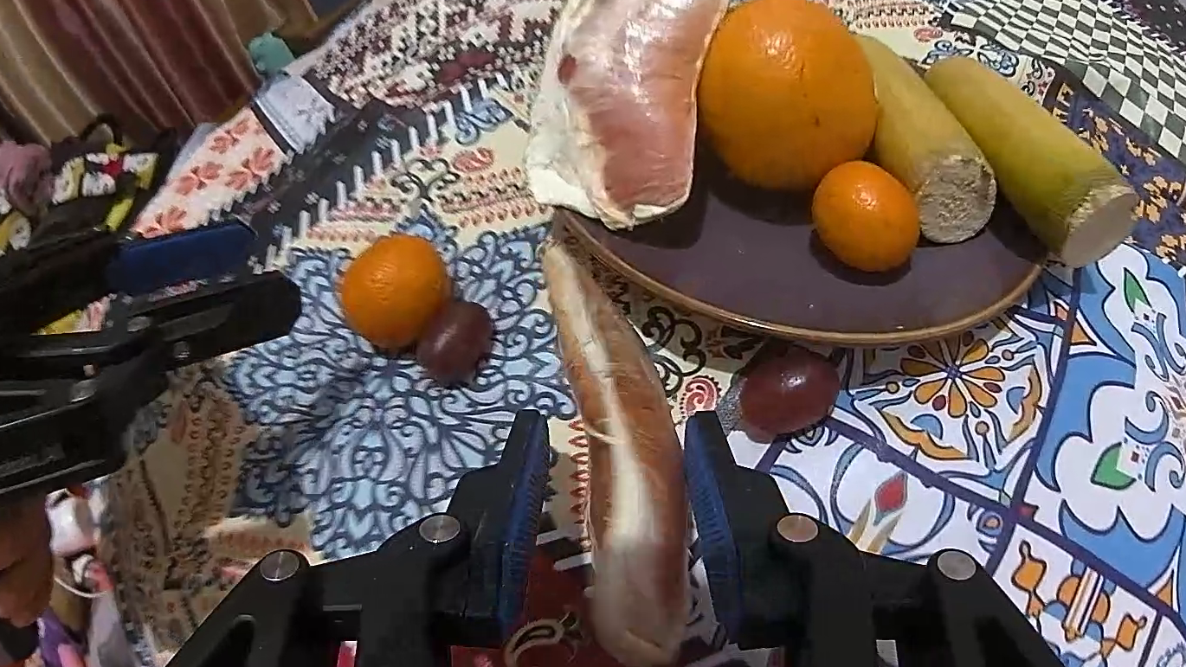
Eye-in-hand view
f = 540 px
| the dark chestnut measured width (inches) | 0.8 |
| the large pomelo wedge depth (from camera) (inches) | 5.8 |
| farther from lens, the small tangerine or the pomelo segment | small tangerine |
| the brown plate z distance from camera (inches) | 6.1 |
